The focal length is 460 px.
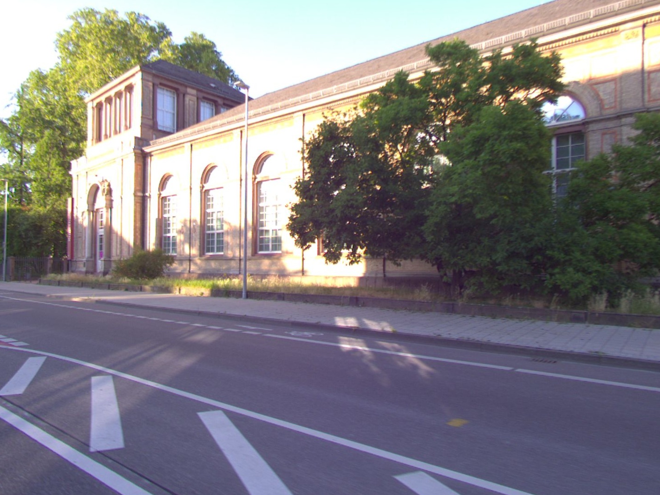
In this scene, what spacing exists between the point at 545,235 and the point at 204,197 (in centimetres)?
2292

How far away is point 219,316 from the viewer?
1408cm

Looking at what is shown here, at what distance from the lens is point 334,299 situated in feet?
53.4

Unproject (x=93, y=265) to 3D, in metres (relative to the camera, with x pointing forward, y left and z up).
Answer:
(38.11, 20.10, -1.51)

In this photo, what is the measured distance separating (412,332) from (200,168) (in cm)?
2311

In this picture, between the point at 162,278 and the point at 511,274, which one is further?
the point at 162,278

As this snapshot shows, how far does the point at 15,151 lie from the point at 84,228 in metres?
19.4

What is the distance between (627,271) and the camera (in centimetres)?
1300

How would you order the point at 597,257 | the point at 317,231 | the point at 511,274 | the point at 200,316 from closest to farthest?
the point at 597,257, the point at 511,274, the point at 200,316, the point at 317,231

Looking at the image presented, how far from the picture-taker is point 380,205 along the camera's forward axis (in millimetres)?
14943

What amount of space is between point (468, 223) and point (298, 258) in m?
11.7

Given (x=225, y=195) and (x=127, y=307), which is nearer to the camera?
(x=127, y=307)

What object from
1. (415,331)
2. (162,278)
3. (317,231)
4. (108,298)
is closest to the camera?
(415,331)

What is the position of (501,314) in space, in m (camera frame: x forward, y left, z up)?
(12.93, -4.65, -1.78)

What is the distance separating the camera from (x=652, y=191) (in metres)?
11.9

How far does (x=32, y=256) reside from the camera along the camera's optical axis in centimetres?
3969

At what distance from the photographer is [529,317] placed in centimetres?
1255

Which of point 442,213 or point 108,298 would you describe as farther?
point 108,298

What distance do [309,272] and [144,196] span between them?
649 inches

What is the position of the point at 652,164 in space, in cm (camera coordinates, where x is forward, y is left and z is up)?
(1188, -785, 198)

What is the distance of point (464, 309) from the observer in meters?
13.6

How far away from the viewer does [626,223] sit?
544 inches

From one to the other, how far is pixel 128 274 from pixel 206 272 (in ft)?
15.4
